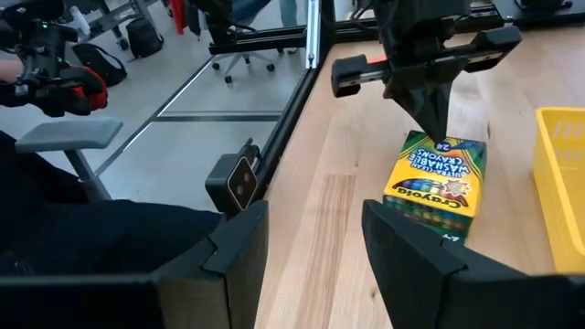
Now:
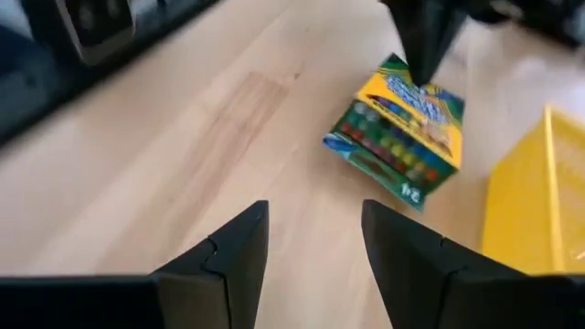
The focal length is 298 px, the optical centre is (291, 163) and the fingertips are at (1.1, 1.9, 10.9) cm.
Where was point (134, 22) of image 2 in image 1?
[256, 179]
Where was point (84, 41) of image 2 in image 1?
[241, 201]
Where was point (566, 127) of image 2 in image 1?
[563, 113]
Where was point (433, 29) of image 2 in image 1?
[428, 105]
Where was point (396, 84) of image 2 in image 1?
[419, 157]
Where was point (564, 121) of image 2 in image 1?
[559, 110]
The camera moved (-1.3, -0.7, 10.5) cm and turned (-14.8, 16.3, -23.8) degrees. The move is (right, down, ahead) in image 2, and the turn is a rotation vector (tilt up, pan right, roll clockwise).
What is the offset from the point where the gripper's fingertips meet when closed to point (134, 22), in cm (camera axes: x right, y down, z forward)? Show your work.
Same point in image 1: (256, 179)
Lens distortion: small
Without the rotation = (256, 179) rotated by (14.8, -16.3, 23.8) degrees = (177, 65)
Shift in x = 177 - 134 = 43 px
Pixels from centre = 177 - 291 = -114 px
Depth = (focal length * move right - pixels from centre * move ahead) / shift = (298 * (-1.3) - (-114) * 10.5) / 43 = (-387.4 - (-1197)) / 43 = 809.6 / 43 = 18.8 cm
Right of the camera = (x - centre x) * depth / focal length = (134 - 291) * 18.8 / 298 = -9.9 cm
Down from the camera = (y - centre y) * depth / focal length = (22 - 163) * 18.8 / 298 = -8.9 cm
Offset = (right, down, depth) - fingertips = (-9.9, -8.9, 18.8) - (1.1, 1.9, 10.9) = (-11.0, -10.8, 7.9) cm
Is that point where the fingertips would close? no
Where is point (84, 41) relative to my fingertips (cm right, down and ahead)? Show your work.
Same point in image 1: (241, 201)
Lens distortion: small
Without the rotation = (241, 201) rotated by (14.8, -16.3, 23.8) degrees = (152, 80)
Shift in x = 152 - 84 = 68 px
Pixels from centre = 152 - 291 = -139 px
Depth = (focal length * move right - pixels from centre * move ahead) / shift = (298 * (-1.3) - (-139) * 10.5) / 68 = (-387.4 - (-1459.5)) / 68 = 1072.1 / 68 = 15.8 cm
Right of the camera = (x - centre x) * depth / focal length = (84 - 291) * 15.8 / 298 = -11.0 cm
Down from the camera = (y - centre y) * depth / focal length = (41 - 163) * 15.8 / 298 = -6.5 cm
Offset = (right, down, depth) - fingertips = (-11.0, -6.5, 15.8) - (1.1, 1.9, 10.9) = (-12.1, -8.4, 4.9) cm
Is that point where the fingertips would close? no
